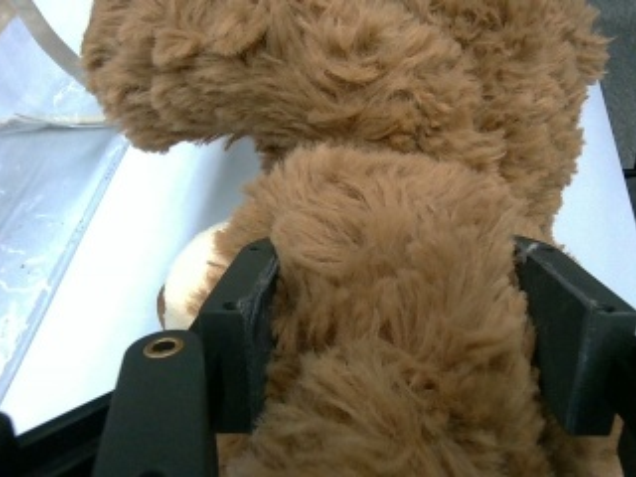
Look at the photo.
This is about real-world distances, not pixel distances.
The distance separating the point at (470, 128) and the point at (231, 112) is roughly 3 inches.
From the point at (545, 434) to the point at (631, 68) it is 52 inches.
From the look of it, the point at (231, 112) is 5 inches from the camera.
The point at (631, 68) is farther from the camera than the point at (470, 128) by 37 inches.
